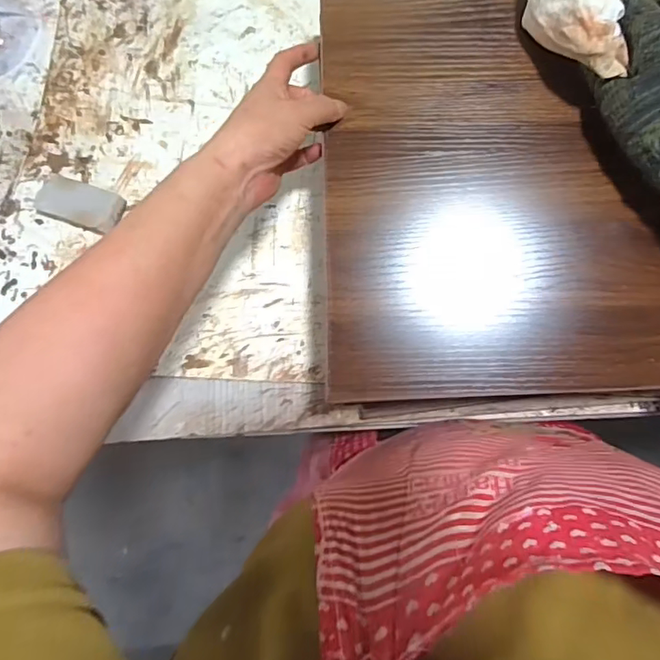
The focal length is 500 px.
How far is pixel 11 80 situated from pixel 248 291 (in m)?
0.316

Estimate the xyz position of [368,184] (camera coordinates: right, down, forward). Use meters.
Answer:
(0.030, -0.113, 0.368)

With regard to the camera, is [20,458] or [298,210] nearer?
[20,458]

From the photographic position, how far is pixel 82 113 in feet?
1.603

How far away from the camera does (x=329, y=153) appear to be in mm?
365

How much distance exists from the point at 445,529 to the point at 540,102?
0.309 m

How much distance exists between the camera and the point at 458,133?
1.172ft

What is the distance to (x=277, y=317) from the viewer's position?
46.4cm

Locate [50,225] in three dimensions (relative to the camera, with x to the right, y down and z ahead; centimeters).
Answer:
(-25.8, -10.4, 49.3)

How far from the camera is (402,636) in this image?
195 mm

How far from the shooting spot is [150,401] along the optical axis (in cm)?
48.1

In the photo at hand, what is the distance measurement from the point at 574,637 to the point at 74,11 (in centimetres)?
62.9

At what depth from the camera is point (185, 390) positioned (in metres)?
0.479

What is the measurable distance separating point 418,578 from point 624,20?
0.358m

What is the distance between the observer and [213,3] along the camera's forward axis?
1.569ft

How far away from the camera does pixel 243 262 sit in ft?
1.547

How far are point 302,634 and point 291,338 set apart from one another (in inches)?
10.96

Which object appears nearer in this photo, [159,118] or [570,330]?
[570,330]

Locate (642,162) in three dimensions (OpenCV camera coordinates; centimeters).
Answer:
(21.3, -11.4, 30.5)

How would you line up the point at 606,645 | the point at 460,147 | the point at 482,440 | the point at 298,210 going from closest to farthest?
the point at 606,645
the point at 482,440
the point at 460,147
the point at 298,210

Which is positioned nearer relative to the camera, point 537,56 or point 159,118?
point 537,56

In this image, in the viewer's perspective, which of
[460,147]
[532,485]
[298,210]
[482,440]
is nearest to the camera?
[532,485]

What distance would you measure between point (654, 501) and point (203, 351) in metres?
0.363
